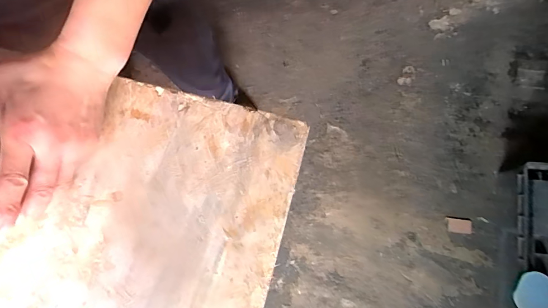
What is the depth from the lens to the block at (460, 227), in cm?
109.3
